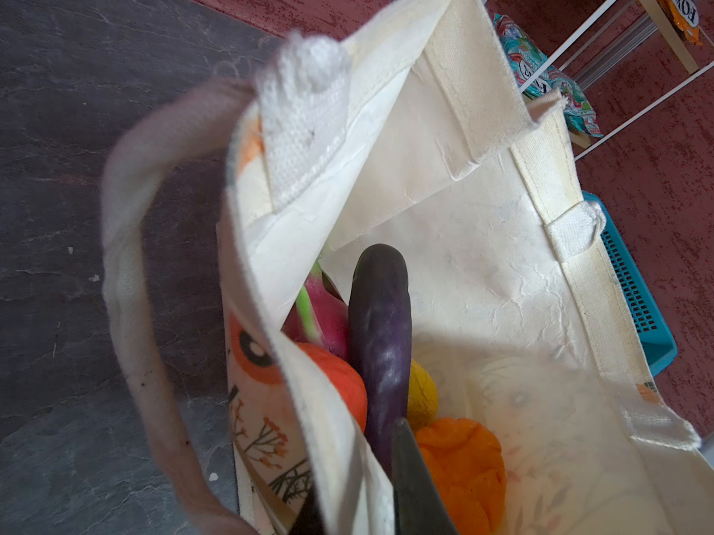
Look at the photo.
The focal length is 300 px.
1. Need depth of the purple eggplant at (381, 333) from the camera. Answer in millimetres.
The purple eggplant at (381, 333) sits about 214 millimetres away.
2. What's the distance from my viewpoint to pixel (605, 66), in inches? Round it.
Around 27 inches.
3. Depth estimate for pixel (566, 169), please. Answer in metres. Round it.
Somewhere near 0.18 metres.
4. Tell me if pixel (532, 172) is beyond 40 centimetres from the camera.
no
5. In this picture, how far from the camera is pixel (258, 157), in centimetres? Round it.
Roughly 6 centimetres.
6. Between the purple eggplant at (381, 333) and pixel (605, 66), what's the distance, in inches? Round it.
About 35 inches, straight-line.
